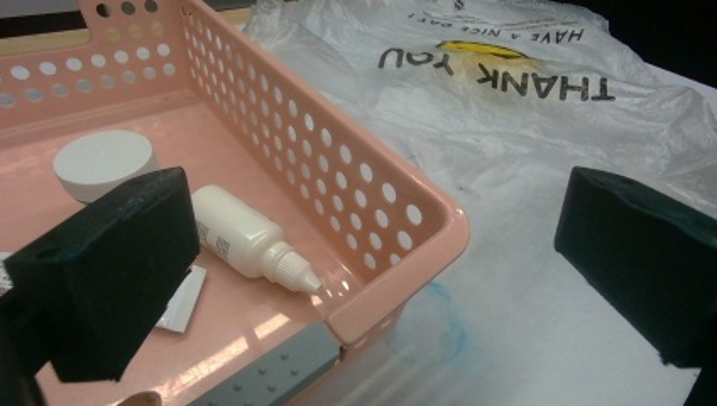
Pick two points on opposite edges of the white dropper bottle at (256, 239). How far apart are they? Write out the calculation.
True size ≈ 2.9 cm
Opposite edges: (236, 270), (269, 221)
Size in the image = √((269 − 236)² + (270 − 221)²) = 59 px
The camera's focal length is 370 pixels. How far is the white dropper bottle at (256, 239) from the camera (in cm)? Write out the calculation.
Depth = focal length × true size / size in the image = 370 × 2.9 / 59 = 18.2 cm
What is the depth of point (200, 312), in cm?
18.0
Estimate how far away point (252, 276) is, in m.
0.185
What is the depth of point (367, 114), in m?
0.314
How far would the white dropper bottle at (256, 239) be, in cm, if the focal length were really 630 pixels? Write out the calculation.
Depth = focal length × true size / size in the image = 630 × 2.9 / 59 = 31.0 cm
